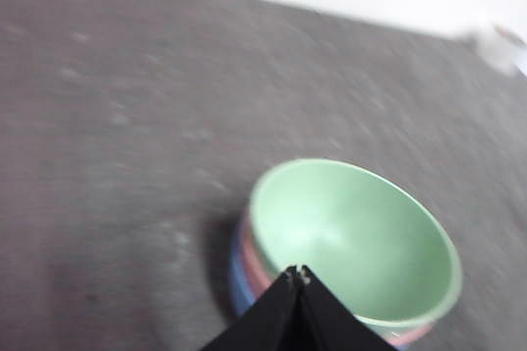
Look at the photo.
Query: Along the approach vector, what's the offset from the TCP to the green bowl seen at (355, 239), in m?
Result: The green bowl seen at (355, 239): 0.239 m.
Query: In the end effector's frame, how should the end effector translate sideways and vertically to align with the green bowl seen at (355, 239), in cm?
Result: The gripper should go 5.1 cm to the right and 10.7 cm down.
